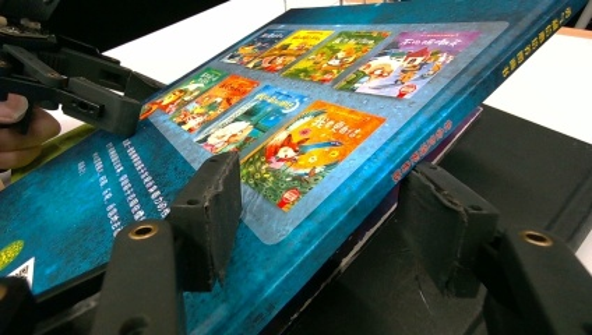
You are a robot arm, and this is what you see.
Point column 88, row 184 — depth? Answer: 6.9 in
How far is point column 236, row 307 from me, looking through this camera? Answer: 2.8 in
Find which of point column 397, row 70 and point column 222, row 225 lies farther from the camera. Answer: point column 397, row 70
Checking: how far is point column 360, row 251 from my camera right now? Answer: 5.5 in
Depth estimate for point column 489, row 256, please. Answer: 2.6 in
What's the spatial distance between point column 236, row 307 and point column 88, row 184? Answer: 5.8 in
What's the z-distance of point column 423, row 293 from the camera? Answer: 5.0 in
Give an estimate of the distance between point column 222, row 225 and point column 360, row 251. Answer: 3.2 in
